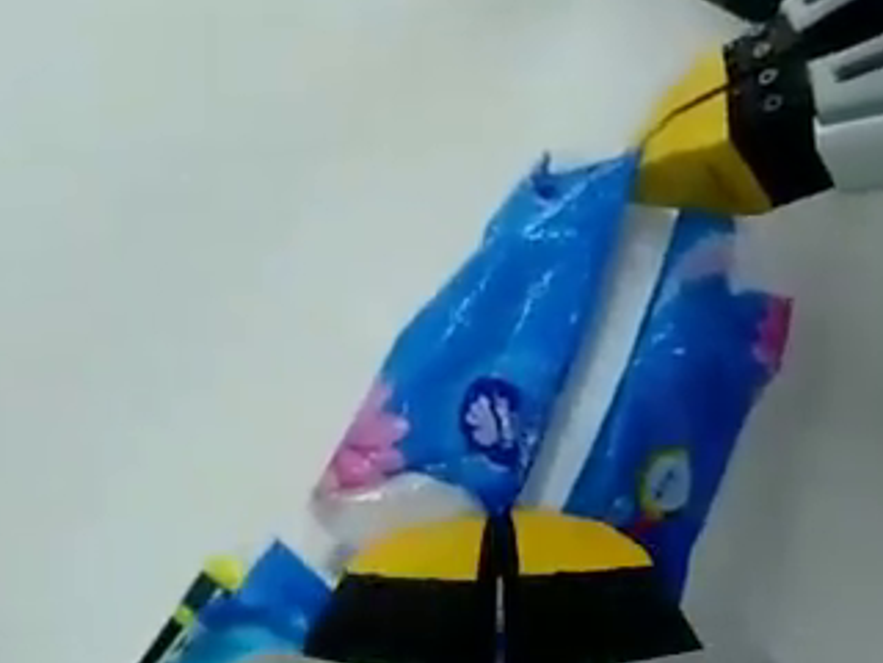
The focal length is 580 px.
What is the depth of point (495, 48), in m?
0.300
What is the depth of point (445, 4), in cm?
31.5
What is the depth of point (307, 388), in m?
0.185
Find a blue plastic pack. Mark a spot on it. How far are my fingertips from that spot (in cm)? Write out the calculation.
Where the fingertips would meet: at (491, 476), depth ≈ 12.4 cm
Blue plastic pack: at (459, 407), depth ≈ 12.3 cm
Ahead = object depth − fingertip depth = 12.3 − 12.4 = -0.1 cm
Right of the fingertips ≈ -0.7 cm
Down from the fingertips ≈ -1.7 cm
Total distance = √(ahead² + right² + down²) = √((-0.1)² + (-0.7)² + (-1.7)²) = 1.8 cm
